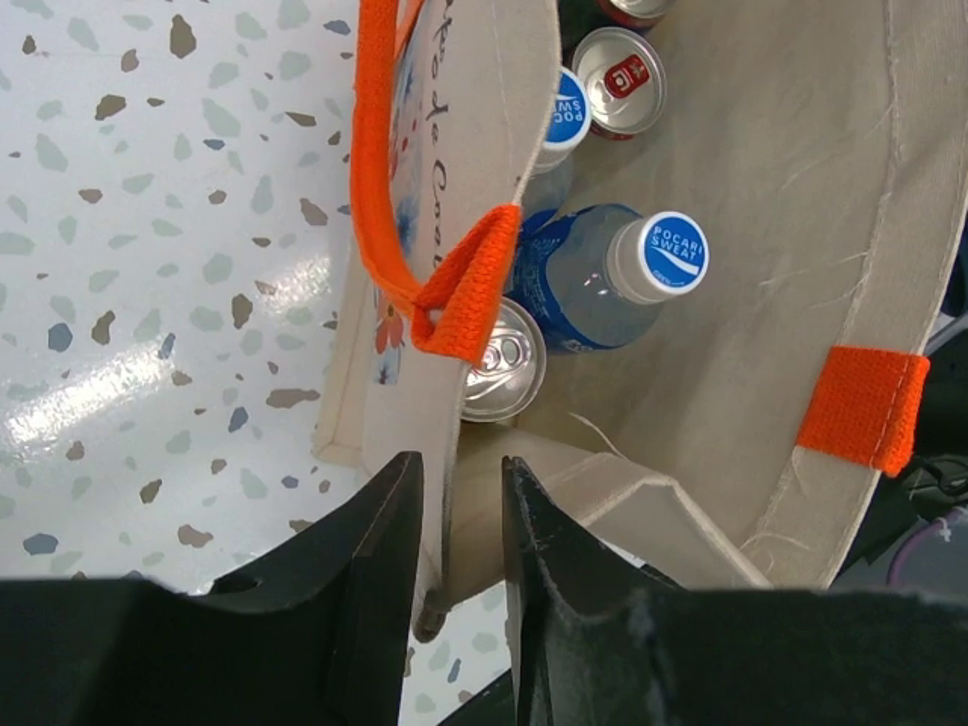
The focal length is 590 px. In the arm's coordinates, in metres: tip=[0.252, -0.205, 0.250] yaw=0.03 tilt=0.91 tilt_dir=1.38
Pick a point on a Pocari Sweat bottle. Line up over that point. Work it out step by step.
Pocari Sweat bottle: pixel (593, 279)
Going straight down, the gripper lands at: (461, 465)
Offset right in the image: about 0.067 m
Offset up in the image: about 0.062 m
Image right, in the arm's axes = (cos(yaw), sin(yaw)) = (cos(0.03), sin(0.03)) = (1.000, 0.030)
Image up, in the arm's axes = (-sin(yaw), cos(yaw)) = (-0.030, 1.000)
Move = offset right * image right + offset up * image up = 0.067 * (1.000, 0.030) + 0.062 * (-0.030, 1.000) = (0.065, 0.064) m
New position = tip + move = (0.252, -0.205) + (0.065, 0.064) = (0.317, -0.141) m
Distance to move = sqrt(0.065^2 + 0.064^2) = 0.091 m
Lined up to begin with (within 0.02 m)? 0.091 >= 0.02, so no
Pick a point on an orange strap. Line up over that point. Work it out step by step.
Orange strap: pixel (862, 415)
Going straight down, the gripper lands at: (461, 465)
Offset right in the image: about 0.134 m
Offset up in the image: about 0.011 m
Image right, in the arm's axes = (cos(yaw), sin(yaw)) = (cos(0.03), sin(0.03)) = (1.000, 0.030)
Image up, in the arm's axes = (-sin(yaw), cos(yaw)) = (-0.030, 1.000)
Move = offset right * image right + offset up * image up = 0.134 * (1.000, 0.030) + 0.011 * (-0.030, 1.000) = (0.134, 0.015) m
New position = tip + move = (0.252, -0.205) + (0.134, 0.015) = (0.386, -0.190) m
Distance to move = sqrt(0.134^2 + 0.015^2) = 0.135 m
Lined up to begin with (within 0.02 m)? 0.135 >= 0.02, so no
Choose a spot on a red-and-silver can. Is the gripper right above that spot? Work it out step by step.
Red-and-silver can: pixel (620, 68)
Going straight down, the gripper lands at: (461, 465)
Offset right in the image: about 0.102 m
Offset up in the image: about 0.173 m
Image right, in the arm's axes = (cos(yaw), sin(yaw)) = (cos(0.03), sin(0.03)) = (1.000, 0.030)
Image up, in the arm's axes = (-sin(yaw), cos(yaw)) = (-0.030, 1.000)
Move = offset right * image right + offset up * image up = 0.102 * (1.000, 0.030) + 0.173 * (-0.030, 1.000) = (0.097, 0.176) m
New position = tip + move = (0.252, -0.205) + (0.097, 0.176) = (0.349, -0.029) m
Distance to move = sqrt(0.097^2 + 0.176^2) = 0.201 m
Lined up (within 0.02 m)? 0.201 >= 0.02, so no
